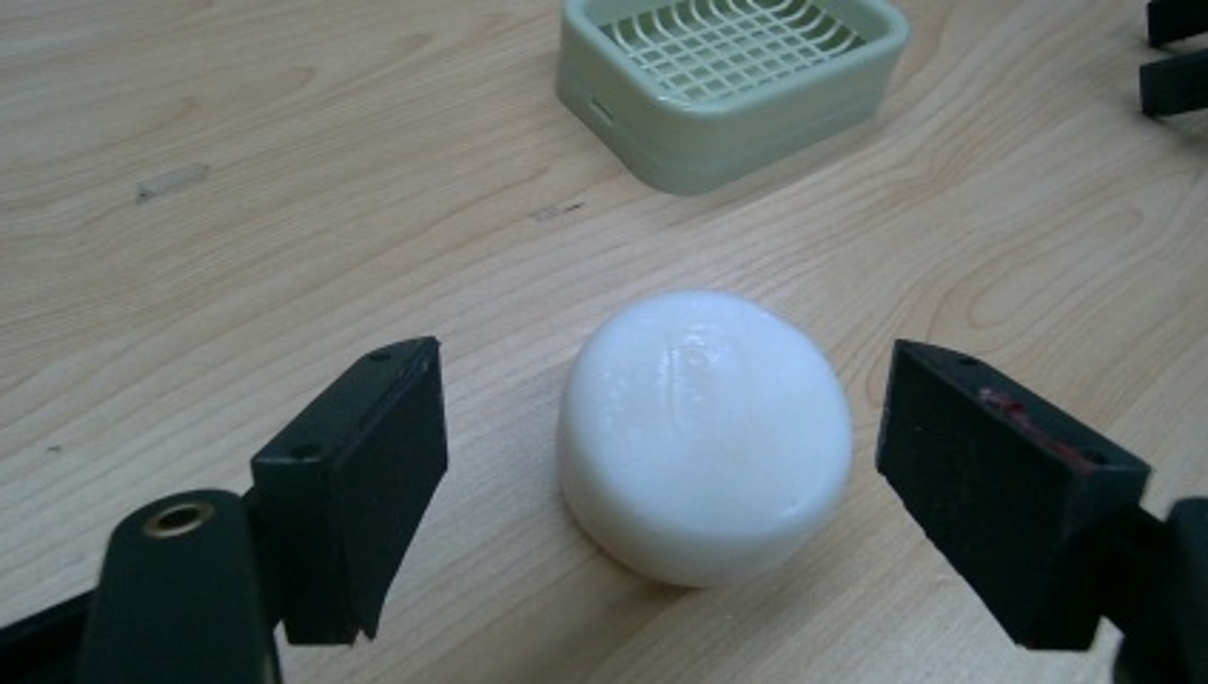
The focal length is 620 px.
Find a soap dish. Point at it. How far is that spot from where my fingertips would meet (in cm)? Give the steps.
Where the fingertips would meet: pixel (657, 383), depth ≈ 11.4 cm
Soap dish: pixel (707, 84), depth ≈ 23.0 cm
Ahead = object depth − fingertip depth = 23.0 − 11.4 = 11.6 cm
Right of the fingertips ≈ 2.9 cm
Down from the fingertips ≈ -10.4 cm
Distance = √(ahead² + right² + down²) = √(11.6² + 2.9² + (-10.4)²) = 15.8 cm
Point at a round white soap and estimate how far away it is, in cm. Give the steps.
Position in the image: (702, 420)
Edges: (705, 292), (705, 585)
Size in the image = 585 − 292 = 293 px
Physical size ≈ 6.5 cm
Depth = focal length × physical size / size in the image = 620 × 6.5 / 293 = 13.8 cm
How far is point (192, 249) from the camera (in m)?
0.186
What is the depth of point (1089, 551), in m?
0.065
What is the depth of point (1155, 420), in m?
0.183
